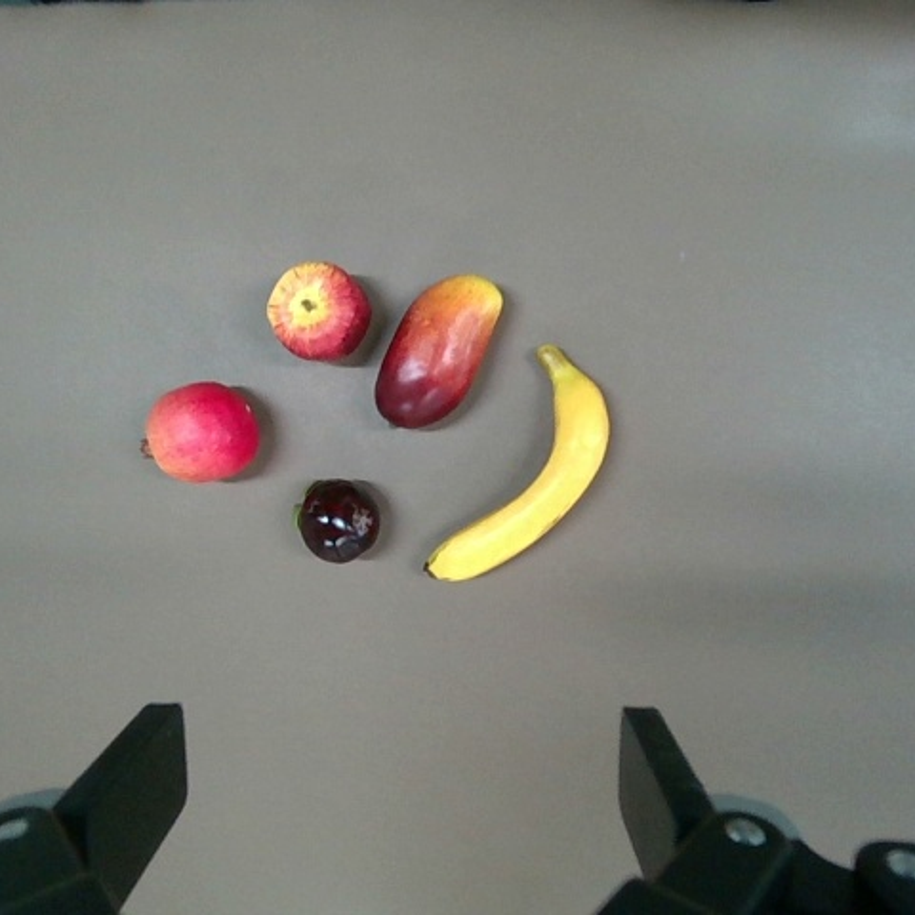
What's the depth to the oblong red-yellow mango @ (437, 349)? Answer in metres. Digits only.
0.508

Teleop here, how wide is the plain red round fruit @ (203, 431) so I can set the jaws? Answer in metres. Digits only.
0.079

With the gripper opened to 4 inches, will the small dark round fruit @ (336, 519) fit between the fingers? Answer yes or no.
yes

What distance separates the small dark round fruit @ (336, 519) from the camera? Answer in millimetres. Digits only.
529

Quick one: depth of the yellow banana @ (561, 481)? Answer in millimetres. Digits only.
522

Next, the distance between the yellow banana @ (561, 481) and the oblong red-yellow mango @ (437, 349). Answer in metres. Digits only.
0.126

